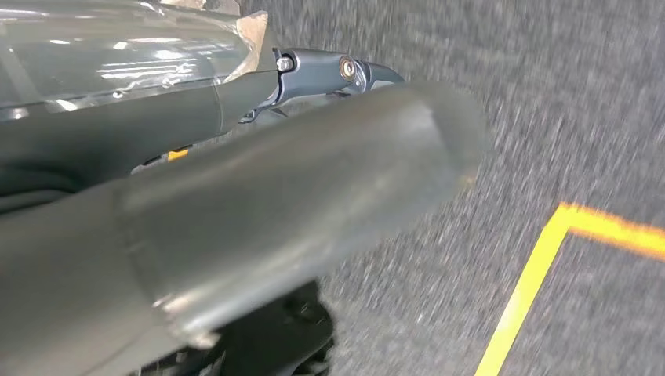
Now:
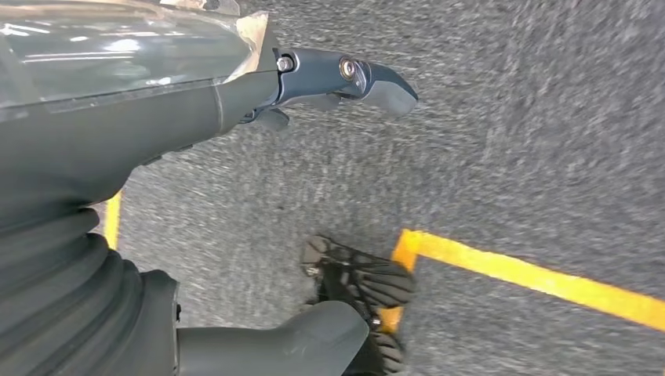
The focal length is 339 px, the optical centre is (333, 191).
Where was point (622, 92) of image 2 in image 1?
[513, 27]
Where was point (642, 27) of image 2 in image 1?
out of view
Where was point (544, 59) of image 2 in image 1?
out of view
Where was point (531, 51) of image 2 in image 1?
out of view
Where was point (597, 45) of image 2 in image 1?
out of view
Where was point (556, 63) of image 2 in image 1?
out of view
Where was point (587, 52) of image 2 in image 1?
out of view
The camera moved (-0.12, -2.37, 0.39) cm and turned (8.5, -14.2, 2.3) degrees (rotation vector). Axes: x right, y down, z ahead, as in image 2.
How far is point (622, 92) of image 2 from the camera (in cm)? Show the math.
In image 1: (513, 27)
Lens distortion: small
With the camera's turn undone = (513, 27) rotated by (-8.5, 14.2, -2.3) degrees = (615, 53)
Disparity in y = 53 − 92 = -39 px
Pixels from centre = 53 − 191 = -138 px
Depth = (focal length × move down − pixels from centre × move ahead) ÷ disparity = (339 × (-2.37) − (-138) × 0.39) ÷ (-39) = (-803.43 − (-53.82)) ÷ (-39) = -749.61 ÷ (-39) = 19.2 cm
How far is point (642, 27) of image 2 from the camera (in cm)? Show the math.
In image 1: out of view, so can't triangulate
Depth ≈ 17.8 cm
